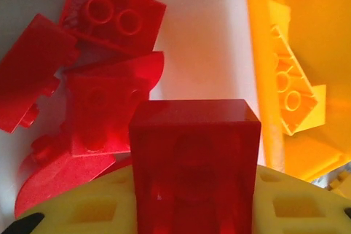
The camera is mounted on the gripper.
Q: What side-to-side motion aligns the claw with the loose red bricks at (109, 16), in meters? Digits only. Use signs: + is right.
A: -0.041
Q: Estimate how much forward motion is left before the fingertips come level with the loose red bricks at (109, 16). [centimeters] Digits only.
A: 7.0
